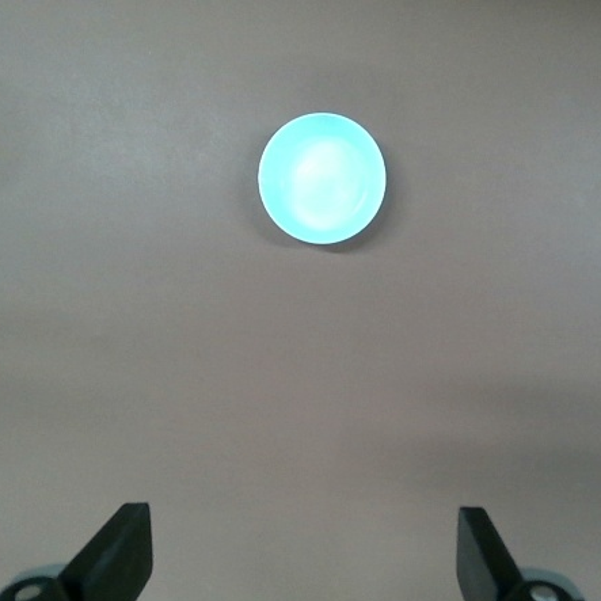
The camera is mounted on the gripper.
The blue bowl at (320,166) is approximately 0.122 metres in width.
